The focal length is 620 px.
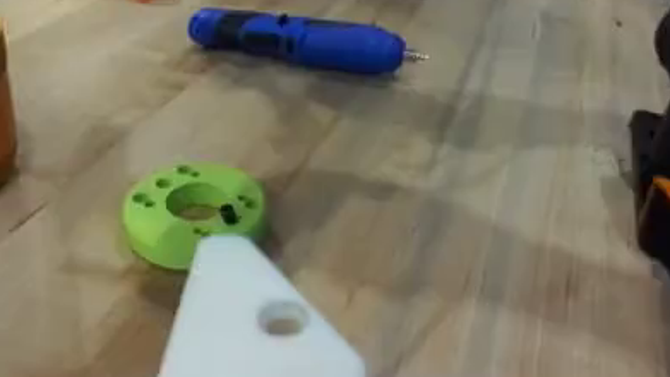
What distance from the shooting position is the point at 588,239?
0.430 m

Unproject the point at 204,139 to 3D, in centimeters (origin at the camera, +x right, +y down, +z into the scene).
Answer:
(-10.1, -3.8, 48.9)

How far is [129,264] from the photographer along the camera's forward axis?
378 millimetres

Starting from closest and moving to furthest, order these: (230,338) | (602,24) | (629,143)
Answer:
1. (230,338)
2. (629,143)
3. (602,24)

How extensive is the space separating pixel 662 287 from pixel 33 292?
1.255ft

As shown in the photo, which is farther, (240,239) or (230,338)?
(240,239)

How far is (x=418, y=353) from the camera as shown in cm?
34.3

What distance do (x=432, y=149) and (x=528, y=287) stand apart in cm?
15.2

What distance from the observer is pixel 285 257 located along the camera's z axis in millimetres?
393

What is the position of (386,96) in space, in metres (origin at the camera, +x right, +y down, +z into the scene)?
(0.047, -0.084, 0.564)

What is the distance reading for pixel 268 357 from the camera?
0.408 feet

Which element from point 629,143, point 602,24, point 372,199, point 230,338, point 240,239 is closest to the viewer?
point 230,338

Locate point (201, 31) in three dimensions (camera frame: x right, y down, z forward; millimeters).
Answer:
(-126, -148, 589)

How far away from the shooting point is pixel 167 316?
0.350 metres

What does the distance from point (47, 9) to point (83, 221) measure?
0.352 meters

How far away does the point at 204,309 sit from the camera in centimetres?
13.5

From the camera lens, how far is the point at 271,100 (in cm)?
54.4

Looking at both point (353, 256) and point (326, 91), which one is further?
point (326, 91)

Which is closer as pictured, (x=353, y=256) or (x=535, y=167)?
(x=353, y=256)

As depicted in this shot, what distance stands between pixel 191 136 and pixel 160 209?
0.378 ft

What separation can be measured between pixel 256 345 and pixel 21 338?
10.10 inches

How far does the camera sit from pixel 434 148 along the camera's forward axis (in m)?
0.504

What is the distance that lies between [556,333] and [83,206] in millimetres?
307
